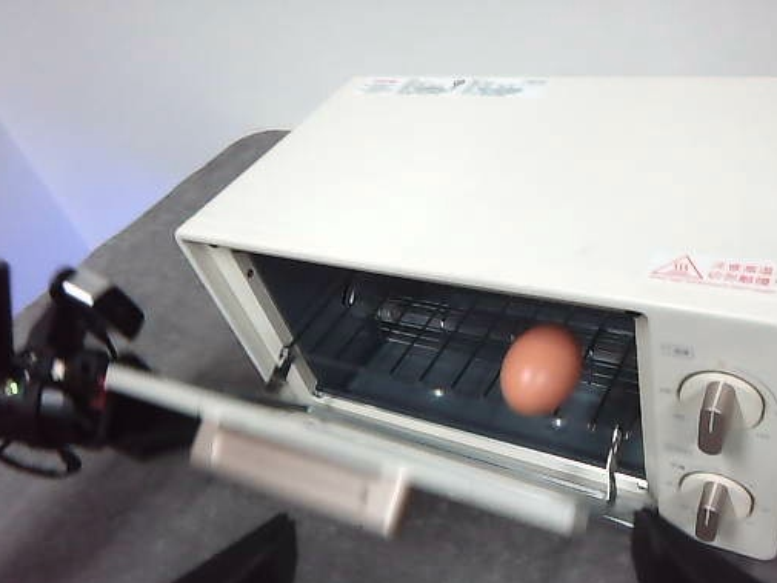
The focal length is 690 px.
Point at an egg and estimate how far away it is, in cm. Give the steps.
Position in the image: (542, 368)
Endpoints: (541, 325), (541, 416)
Size in the image = 416 − 325 = 91 px
Physical size ≈ 5.3 cm
Depth = focal length × physical size ÷ size in the image = 690 × 5.3 ÷ 91 = 40.2 cm
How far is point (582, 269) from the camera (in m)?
0.31
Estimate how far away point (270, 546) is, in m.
0.11
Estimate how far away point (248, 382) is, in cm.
62.6
